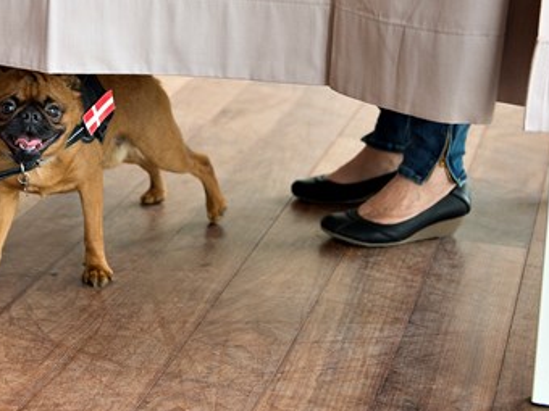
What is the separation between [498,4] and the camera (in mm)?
1604

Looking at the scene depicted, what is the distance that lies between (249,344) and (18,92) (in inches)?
18.0

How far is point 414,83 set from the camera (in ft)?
5.47

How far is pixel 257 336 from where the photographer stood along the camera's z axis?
1.96 metres

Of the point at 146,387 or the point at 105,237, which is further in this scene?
the point at 105,237

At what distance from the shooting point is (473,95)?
165 centimetres

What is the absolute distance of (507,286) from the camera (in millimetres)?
2182

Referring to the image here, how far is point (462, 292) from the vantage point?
2.15 metres

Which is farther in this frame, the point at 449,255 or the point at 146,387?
the point at 449,255

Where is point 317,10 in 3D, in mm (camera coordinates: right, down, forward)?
(51, -235, 1750)

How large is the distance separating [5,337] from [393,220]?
2.25 ft

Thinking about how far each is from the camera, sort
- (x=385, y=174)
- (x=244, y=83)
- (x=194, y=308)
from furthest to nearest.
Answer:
(x=244, y=83) > (x=385, y=174) > (x=194, y=308)

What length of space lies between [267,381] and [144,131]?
520 mm

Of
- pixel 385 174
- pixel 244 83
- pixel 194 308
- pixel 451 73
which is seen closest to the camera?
pixel 451 73

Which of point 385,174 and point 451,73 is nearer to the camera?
point 451,73

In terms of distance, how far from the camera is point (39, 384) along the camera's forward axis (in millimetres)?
1787

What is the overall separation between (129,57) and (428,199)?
0.70 m

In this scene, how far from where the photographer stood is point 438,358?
6.34 ft

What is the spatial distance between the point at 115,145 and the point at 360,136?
814 mm

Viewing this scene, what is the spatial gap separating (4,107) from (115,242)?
1.36ft

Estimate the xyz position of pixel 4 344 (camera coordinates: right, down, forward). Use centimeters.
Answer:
(-36, 18, 189)

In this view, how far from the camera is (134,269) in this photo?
7.13 feet

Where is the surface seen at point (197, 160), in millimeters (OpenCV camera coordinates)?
(-123, -73, 2325)
